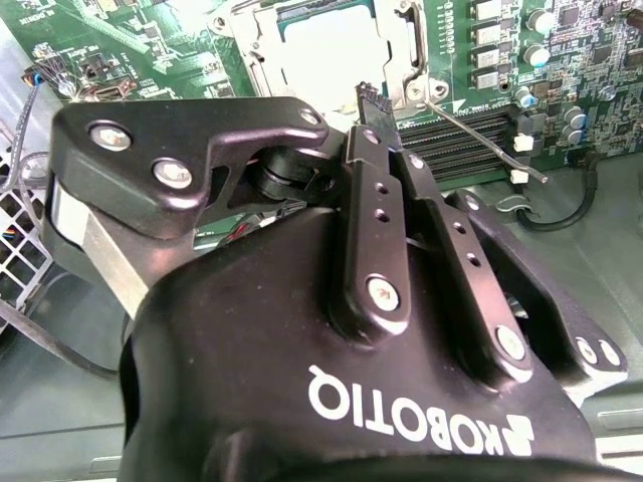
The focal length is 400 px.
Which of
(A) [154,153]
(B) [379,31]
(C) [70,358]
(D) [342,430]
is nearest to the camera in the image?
(D) [342,430]

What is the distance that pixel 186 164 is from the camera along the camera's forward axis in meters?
0.075

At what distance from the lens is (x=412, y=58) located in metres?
0.182

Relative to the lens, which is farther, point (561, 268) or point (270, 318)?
point (561, 268)

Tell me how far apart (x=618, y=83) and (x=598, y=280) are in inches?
3.95

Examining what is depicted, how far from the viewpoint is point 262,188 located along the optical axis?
0.367 ft

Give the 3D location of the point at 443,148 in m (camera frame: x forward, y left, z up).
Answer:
(0.217, -0.067, 0.050)

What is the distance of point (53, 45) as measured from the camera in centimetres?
18.6

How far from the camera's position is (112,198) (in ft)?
0.225

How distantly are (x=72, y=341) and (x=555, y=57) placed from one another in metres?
0.297

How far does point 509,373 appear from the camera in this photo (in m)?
0.064

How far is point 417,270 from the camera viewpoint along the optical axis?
0.085m

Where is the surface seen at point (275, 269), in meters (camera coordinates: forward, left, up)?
(0.067, 0.008, -0.005)

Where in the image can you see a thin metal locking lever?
[487, 141]

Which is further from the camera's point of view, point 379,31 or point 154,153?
point 379,31

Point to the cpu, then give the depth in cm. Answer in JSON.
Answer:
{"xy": [322, 50], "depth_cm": 17.9}

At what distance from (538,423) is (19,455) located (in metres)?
0.222

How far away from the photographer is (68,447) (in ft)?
0.587
